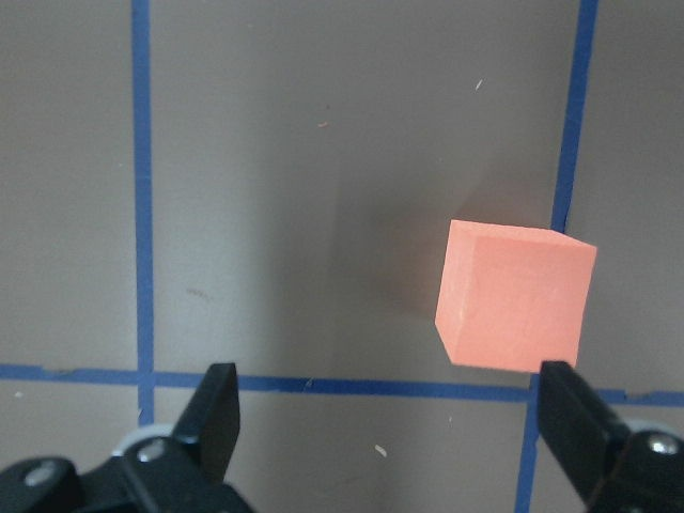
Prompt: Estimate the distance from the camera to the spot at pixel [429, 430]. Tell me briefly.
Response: Close to 12.3 inches.

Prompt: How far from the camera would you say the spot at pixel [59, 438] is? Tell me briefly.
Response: Its depth is about 12.4 inches.

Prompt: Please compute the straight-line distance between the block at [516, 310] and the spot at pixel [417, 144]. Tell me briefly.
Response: About 4.2 inches.

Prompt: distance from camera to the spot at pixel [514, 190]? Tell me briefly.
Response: 11.3 inches from the camera.

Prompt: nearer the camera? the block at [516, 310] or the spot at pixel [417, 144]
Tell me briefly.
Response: The closer one is the block at [516, 310].

